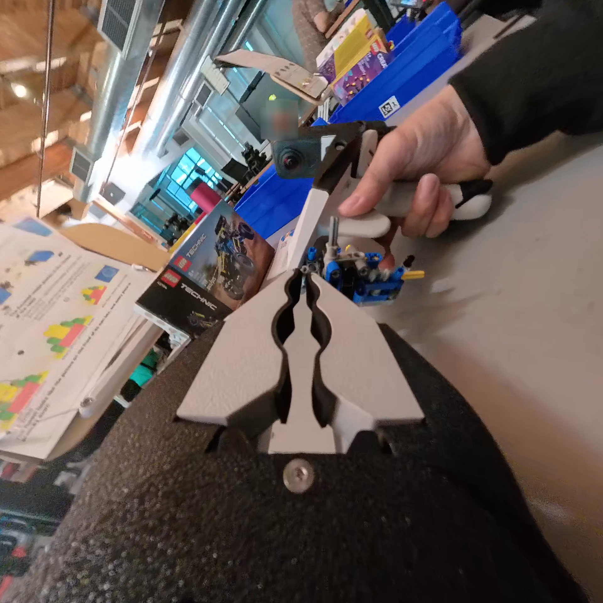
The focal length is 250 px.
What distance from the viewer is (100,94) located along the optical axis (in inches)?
140.19

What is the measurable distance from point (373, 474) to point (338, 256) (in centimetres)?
11.5

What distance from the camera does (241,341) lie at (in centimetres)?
8.8

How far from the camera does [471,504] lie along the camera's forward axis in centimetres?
4.6

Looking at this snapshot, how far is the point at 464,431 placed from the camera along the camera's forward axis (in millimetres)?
62

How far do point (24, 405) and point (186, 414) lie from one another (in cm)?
40.5

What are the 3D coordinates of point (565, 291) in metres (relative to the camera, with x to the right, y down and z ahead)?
(0.140, -0.005, 0.134)

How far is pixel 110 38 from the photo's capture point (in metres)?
2.931

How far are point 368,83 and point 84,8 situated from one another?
5.173m

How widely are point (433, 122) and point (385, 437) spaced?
200mm

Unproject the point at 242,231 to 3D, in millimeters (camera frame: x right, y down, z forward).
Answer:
(-112, -132, 479)

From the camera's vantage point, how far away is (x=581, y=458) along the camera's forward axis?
0.097 meters

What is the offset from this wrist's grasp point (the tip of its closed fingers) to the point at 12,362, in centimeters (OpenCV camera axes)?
(-37.1, 9.3, 17.2)

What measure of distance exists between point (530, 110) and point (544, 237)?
79 mm

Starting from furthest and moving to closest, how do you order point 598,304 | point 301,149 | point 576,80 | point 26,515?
1. point 26,515
2. point 301,149
3. point 576,80
4. point 598,304

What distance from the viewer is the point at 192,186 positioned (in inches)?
25.27

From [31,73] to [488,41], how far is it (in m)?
5.363

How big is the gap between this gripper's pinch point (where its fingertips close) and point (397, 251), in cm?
14.3

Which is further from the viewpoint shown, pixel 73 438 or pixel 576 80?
pixel 73 438

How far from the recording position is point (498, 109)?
0.162m

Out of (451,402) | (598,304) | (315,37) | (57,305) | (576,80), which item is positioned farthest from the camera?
(315,37)

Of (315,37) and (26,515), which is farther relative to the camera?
(315,37)

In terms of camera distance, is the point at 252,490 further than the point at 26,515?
No

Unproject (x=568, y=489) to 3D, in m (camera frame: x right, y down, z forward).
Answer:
(0.100, 0.071, 0.095)

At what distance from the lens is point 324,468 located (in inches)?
2.01

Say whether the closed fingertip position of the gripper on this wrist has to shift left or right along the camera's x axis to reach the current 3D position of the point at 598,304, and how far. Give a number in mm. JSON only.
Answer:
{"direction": "right", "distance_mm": 143}

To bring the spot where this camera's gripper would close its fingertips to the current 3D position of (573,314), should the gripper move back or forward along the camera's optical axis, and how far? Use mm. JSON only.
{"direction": "back", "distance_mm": 27}
